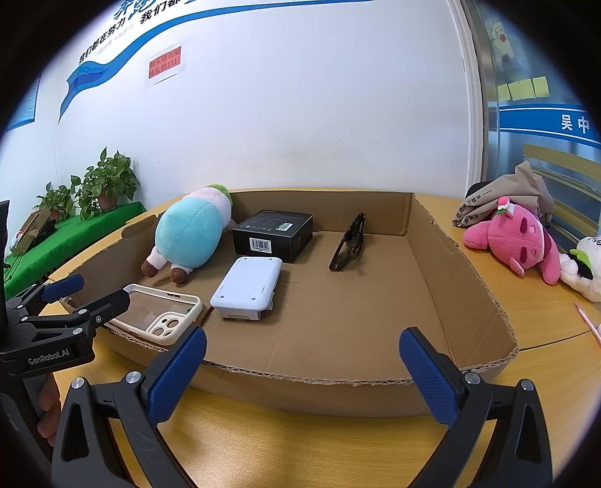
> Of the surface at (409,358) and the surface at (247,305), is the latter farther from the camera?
yes
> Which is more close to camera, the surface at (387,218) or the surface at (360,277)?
The surface at (360,277) is nearer.
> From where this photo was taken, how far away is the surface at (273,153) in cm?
Approximately 86.8 centimeters.
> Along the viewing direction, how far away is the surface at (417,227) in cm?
Roughly 32.8 centimeters from the viewpoint.
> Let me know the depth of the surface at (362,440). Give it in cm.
Its depth is about 12.1 centimeters.
